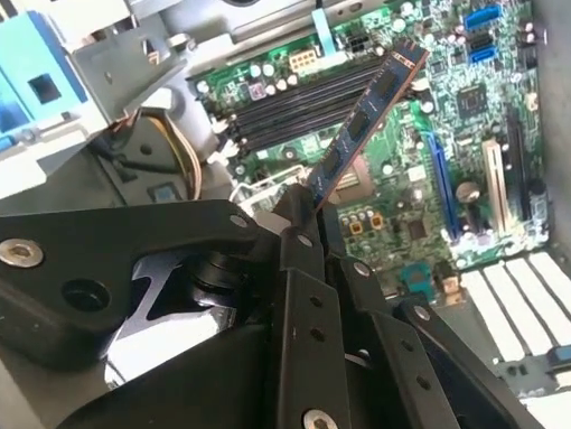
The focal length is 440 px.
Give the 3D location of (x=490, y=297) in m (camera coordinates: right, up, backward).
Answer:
(0.177, -0.072, -0.376)

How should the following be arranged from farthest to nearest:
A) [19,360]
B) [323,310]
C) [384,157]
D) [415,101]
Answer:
1. [384,157]
2. [415,101]
3. [323,310]
4. [19,360]

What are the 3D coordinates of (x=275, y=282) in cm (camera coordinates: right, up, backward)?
(-0.2, -1.5, -9.7)

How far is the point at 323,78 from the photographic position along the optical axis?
12.95 inches

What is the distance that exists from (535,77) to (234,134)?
230 millimetres

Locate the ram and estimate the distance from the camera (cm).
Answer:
(370,120), 14.0 cm

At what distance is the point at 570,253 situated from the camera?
368 millimetres

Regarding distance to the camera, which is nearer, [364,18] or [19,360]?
[19,360]

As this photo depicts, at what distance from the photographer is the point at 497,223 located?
38.6cm

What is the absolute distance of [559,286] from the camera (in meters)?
0.360

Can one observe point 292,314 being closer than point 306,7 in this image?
Yes

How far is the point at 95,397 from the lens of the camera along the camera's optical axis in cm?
6.6

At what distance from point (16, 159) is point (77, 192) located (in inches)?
5.01

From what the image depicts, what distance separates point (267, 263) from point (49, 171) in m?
0.167

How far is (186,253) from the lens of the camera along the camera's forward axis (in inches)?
3.77

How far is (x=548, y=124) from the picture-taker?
338 mm

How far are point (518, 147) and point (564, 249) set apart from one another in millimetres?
106

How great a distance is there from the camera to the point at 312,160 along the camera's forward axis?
36.6 cm
